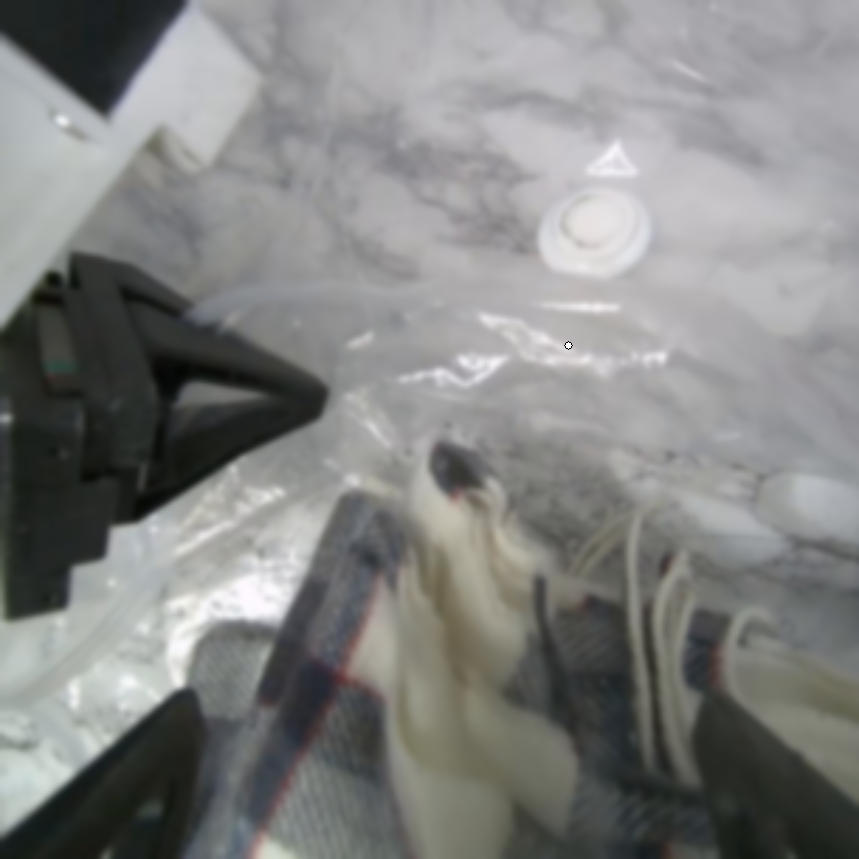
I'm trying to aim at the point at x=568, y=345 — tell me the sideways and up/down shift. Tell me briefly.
5.7 cm right and 1.3 cm up.
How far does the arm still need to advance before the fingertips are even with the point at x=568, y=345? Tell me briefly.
About 19.5 cm along the axis.
